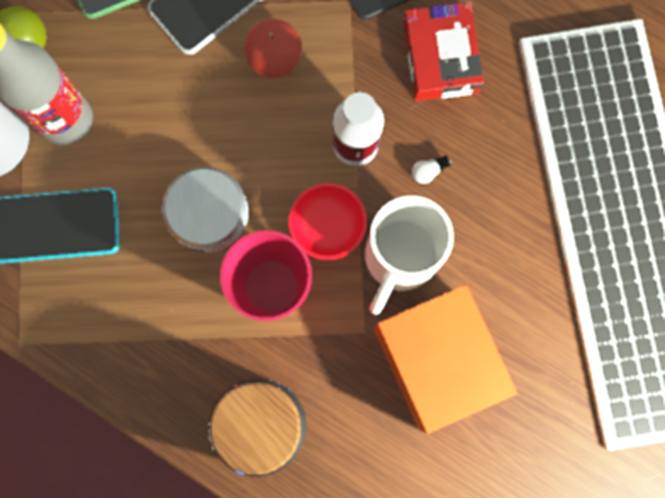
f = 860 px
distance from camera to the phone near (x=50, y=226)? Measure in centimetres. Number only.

89.3

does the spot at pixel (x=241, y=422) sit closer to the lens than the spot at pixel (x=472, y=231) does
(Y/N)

Y.

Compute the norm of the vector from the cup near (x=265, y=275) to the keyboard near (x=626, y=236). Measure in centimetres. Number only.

37.1

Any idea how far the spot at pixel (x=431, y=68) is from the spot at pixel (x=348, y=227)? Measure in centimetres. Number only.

18.6

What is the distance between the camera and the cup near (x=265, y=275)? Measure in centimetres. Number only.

89.1

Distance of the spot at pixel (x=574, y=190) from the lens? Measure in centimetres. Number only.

89.6

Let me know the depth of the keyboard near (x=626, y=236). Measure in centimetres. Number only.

88.8

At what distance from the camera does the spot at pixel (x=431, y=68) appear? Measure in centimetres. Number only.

90.1

